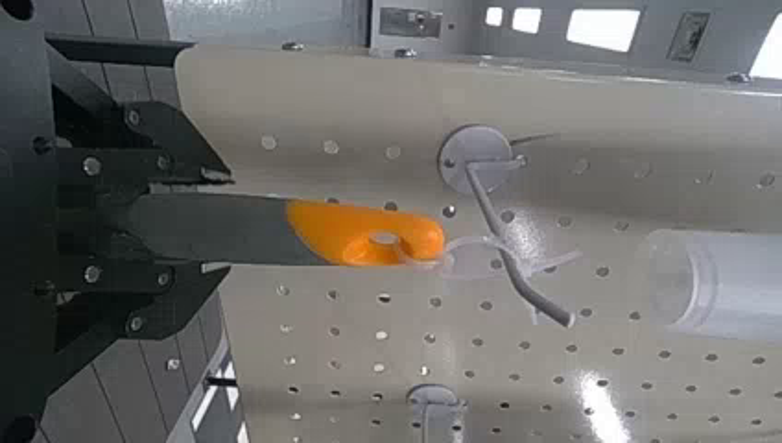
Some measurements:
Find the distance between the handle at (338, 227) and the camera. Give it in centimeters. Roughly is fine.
10
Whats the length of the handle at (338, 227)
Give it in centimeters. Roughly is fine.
4
